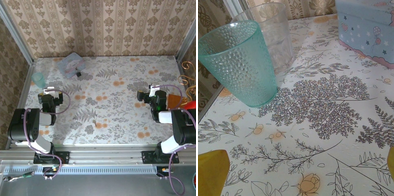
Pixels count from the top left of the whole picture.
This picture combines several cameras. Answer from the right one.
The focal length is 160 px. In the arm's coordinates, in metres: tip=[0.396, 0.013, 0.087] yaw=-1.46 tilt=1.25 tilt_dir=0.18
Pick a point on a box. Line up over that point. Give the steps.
Box: pixel (385, 28)
Spot straight below the gripper: (322, 190)
Offset right in the image: about 0.099 m
Offset up in the image: about 0.158 m
Image right, in the arm's axes = (cos(yaw), sin(yaw)) = (cos(-1.46), sin(-1.46)) = (0.111, -0.994)
Image up, in the arm's axes = (-sin(yaw), cos(yaw)) = (0.994, 0.111)
Move = offset right * image right + offset up * image up = 0.099 * (0.111, -0.994) + 0.158 * (0.994, 0.111) = (0.168, -0.081) m
Target = tip + move = (0.396, 0.013) + (0.168, -0.081) = (0.564, -0.068) m
Length of the move = sqrt(0.168^2 + (-0.081)^2) = 0.187 m
Lined up to begin with (within 0.02 m)? 0.187 >= 0.02, so no
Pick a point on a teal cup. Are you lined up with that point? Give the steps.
Teal cup: pixel (238, 61)
Spot straight below the gripper: (322, 190)
Offset right in the image: about -0.067 m
Offset up in the image: about 0.099 m
Image right, in the arm's axes = (cos(yaw), sin(yaw)) = (cos(-1.46), sin(-1.46)) = (0.111, -0.994)
Image up, in the arm's axes = (-sin(yaw), cos(yaw)) = (0.994, 0.111)
Move = offset right * image right + offset up * image up = -0.067 * (0.111, -0.994) + 0.099 * (0.994, 0.111) = (0.091, 0.078) m
Target = tip + move = (0.396, 0.013) + (0.091, 0.078) = (0.487, 0.091) m
Length of the move = sqrt(0.091^2 + 0.078^2) = 0.120 m
Lined up (within 0.02 m)? 0.120 >= 0.02, so no
